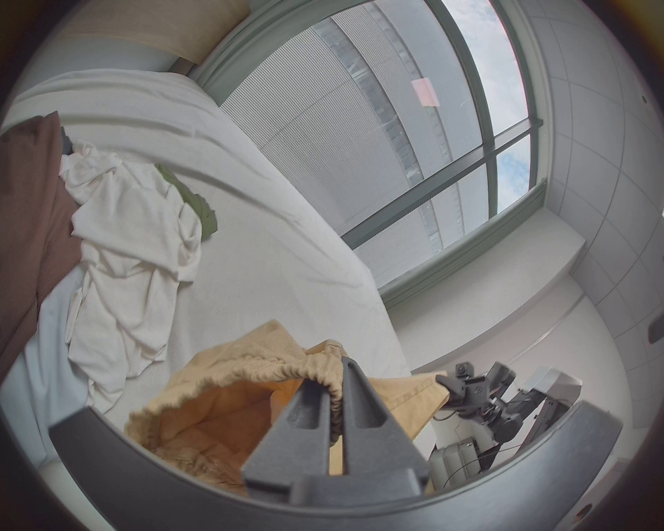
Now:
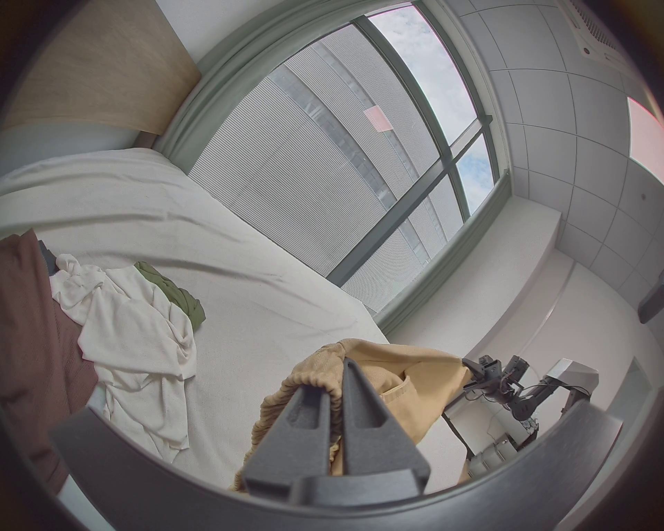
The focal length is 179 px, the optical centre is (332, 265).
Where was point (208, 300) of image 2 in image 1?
[223, 216]
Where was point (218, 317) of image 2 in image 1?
[230, 235]
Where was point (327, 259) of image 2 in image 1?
[343, 221]
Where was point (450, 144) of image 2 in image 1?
[495, 135]
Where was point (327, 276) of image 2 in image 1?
[341, 236]
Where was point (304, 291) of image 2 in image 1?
[319, 240]
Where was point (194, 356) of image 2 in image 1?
[196, 261]
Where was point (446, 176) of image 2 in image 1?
[483, 165]
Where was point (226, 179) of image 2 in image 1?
[257, 117]
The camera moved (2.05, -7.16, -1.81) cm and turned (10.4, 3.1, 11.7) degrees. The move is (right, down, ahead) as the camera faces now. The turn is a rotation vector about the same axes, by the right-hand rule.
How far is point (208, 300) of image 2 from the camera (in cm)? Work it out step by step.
Match in image 1: (223, 216)
Lens distortion: too large to triangulate
Estimated depth ≈ 36.0 cm
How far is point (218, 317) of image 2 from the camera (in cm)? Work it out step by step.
Match in image 1: (230, 235)
Lens distortion: too large to triangulate
Estimated depth ≈ 35.0 cm
